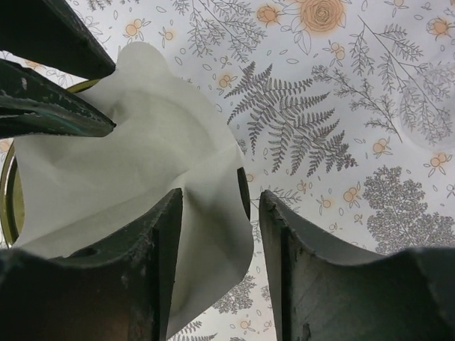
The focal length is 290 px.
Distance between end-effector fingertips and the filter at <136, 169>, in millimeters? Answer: 44 mm
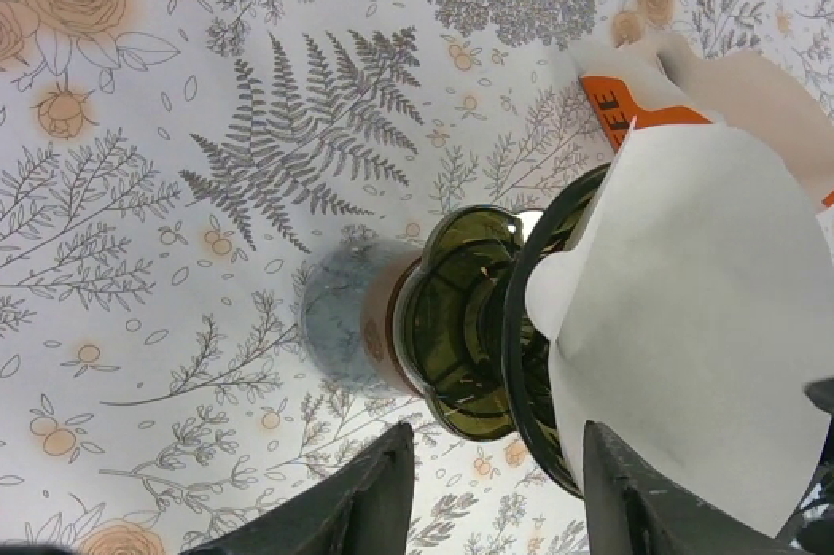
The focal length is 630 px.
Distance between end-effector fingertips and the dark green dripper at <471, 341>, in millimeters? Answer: 90 mm
